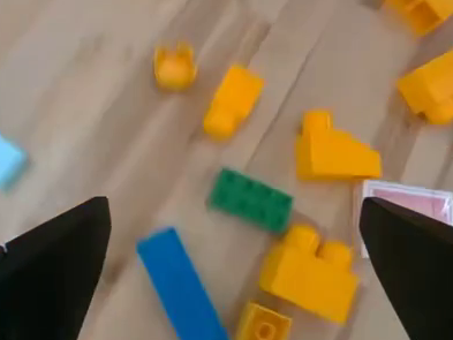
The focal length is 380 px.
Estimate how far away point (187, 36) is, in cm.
33.6
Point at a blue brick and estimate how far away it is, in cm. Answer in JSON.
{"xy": [182, 291], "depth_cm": 27.8}
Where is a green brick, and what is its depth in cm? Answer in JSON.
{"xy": [250, 199], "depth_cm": 29.4}
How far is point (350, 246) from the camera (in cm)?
32.3
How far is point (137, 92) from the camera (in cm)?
31.6
